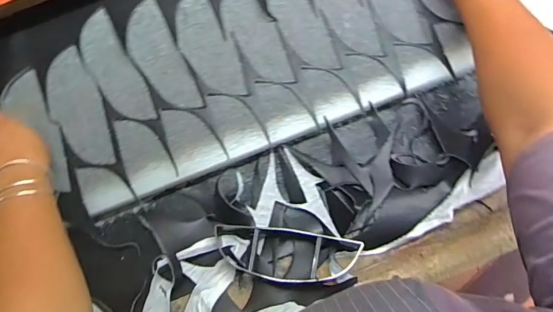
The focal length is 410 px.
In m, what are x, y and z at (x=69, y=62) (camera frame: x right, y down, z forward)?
(-0.277, -0.125, 0.548)

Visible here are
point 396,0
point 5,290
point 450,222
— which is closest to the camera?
point 5,290

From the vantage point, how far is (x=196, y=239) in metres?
0.529

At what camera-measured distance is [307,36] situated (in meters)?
0.550

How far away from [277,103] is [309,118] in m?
0.046

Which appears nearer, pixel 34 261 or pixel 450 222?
pixel 34 261

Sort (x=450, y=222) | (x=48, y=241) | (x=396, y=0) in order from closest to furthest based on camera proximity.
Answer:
(x=48, y=241) → (x=450, y=222) → (x=396, y=0)

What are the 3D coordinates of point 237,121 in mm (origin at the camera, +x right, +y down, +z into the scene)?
(-51, -45, 537)

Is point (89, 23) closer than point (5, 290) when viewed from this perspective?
No

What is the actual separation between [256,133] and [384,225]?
201 millimetres

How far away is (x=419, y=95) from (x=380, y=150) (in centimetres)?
9.6

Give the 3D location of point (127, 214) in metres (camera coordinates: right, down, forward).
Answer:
(-0.202, 0.080, 0.554)

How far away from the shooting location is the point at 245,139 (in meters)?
0.530

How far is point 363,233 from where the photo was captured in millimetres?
519

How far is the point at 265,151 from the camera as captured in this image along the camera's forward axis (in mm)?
547

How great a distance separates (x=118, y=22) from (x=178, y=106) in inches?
5.77

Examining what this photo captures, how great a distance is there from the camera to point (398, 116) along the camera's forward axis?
569mm

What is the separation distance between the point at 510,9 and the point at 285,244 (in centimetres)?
37.0

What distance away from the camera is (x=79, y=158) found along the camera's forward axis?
1.732 feet

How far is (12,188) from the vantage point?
445 mm

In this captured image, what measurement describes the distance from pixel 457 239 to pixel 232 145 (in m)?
0.302

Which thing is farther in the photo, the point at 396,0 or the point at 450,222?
the point at 396,0

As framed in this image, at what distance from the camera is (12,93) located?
53.8 cm
